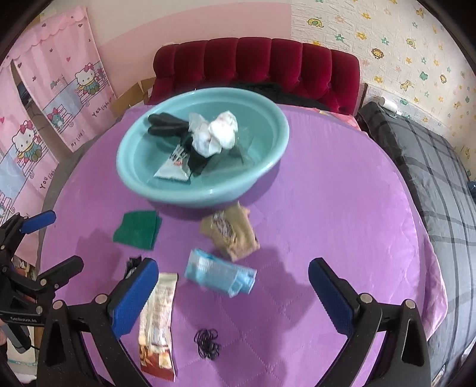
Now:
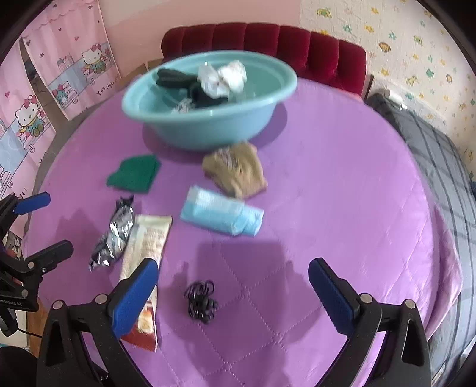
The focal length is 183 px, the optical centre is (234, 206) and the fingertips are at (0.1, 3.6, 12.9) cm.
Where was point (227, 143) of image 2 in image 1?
[222, 205]
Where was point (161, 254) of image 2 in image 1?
[171, 307]
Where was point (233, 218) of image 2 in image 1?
[230, 283]
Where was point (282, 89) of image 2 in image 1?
[275, 146]
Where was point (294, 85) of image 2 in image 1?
[287, 140]
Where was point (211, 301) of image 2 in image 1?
[216, 345]
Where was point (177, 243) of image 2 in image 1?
[184, 298]
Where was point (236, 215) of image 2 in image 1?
[233, 280]
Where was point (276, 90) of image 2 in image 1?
[268, 149]
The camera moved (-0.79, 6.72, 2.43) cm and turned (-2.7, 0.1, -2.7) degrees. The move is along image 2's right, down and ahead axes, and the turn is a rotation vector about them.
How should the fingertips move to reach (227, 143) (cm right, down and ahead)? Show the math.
Match in image 1: (222, 205)
Lens distortion: small
Corrected for the turn = (222, 205) rotated by (2.7, -0.1, 2.7) degrees = (222, 196)
Shift in y = 196 - 143 = 53 px
Pixels from centre = 196 - 206 = -10 px
Depth = (focal length * move down - pixels from centre * move ahead) / shift = (183 * 6.72 - (-10) * 2.43) / 53 = (1229.76 - (-24.3)) / 53 = 1254.06 / 53 = 23.7 cm
Right of the camera: about -0.9 cm
Down from the camera: about -8.5 cm
Offset = (right, down, depth) - fingertips = (-0.9, -8.5, 23.7) - (0.1, 3.6, 12.9) = (-1.0, -12.1, 10.8) cm
Would closing now pinch that exact spot? no
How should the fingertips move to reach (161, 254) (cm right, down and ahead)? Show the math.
Match in image 1: (171, 307)
Lens distortion: too large to triangulate
Depth by eye: about 19.5 cm
Right of the camera: about -8.4 cm
Down from the camera: about 5.6 cm
Offset = (right, down, depth) - fingertips = (-8.4, 5.6, 19.5) - (0.1, 3.6, 12.9) = (-8.5, 2.0, 6.6) cm
Would closing now pinch that exact spot? no
